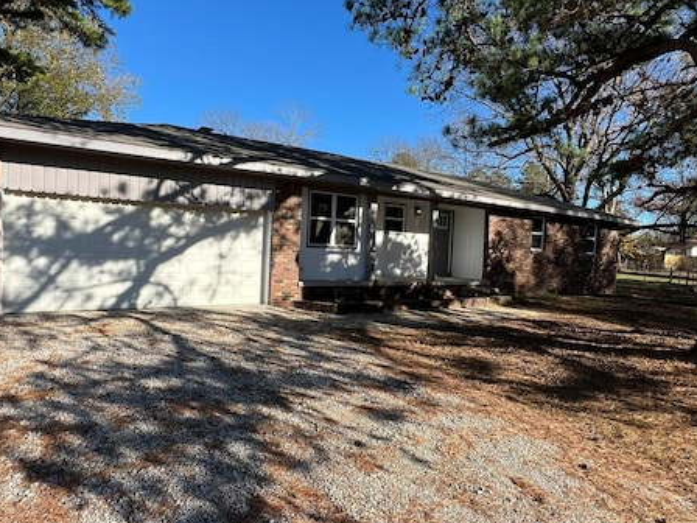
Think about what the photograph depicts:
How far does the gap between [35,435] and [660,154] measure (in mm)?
9698

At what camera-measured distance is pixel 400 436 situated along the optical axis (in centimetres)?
411

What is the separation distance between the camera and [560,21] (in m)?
6.75

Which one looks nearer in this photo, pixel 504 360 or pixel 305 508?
pixel 305 508

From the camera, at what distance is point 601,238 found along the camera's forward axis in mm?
17795

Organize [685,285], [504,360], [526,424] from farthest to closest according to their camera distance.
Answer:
[685,285], [504,360], [526,424]

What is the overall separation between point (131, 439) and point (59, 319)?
4.62m

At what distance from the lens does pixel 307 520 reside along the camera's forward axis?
2839 millimetres

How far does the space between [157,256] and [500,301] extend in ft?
26.5

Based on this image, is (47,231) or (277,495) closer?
(277,495)

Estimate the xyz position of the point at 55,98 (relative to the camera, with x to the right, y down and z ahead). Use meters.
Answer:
(-12.05, -6.67, 21.27)

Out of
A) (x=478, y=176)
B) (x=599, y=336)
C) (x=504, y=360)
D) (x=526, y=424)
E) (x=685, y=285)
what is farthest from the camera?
(x=478, y=176)

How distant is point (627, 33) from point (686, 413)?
5.07 m

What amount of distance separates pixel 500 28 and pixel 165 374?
18.3 ft

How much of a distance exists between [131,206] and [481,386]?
6.22 meters

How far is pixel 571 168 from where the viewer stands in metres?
23.3

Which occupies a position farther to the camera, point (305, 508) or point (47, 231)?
point (47, 231)

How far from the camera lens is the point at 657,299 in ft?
53.7

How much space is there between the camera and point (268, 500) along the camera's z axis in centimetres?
301

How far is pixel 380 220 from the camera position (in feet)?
40.5

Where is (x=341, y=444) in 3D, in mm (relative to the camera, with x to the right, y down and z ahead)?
(-57, 1318, 3865)

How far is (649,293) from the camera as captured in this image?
18686mm

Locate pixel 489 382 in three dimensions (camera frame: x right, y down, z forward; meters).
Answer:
(1.52, 1.31, 5.92)
